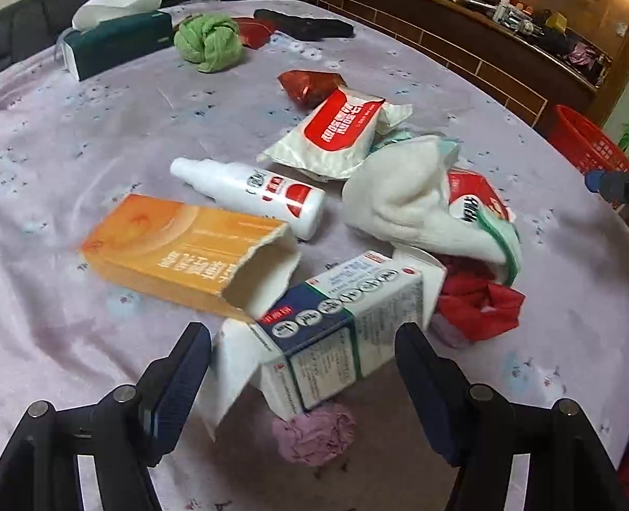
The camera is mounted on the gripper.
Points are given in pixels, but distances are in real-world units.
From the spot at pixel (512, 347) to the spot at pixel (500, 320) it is 4.8 cm.
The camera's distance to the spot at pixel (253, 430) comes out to 12.3 cm.
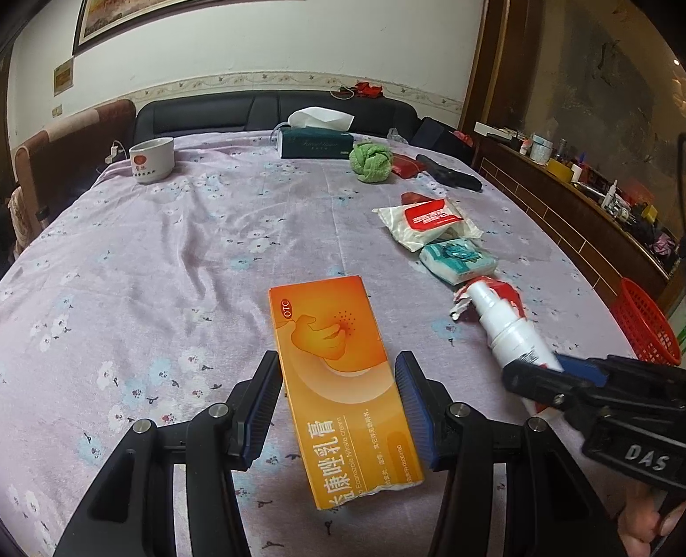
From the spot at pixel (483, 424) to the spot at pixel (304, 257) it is 21.1 cm.
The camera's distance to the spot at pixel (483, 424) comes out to 6.6 cm.
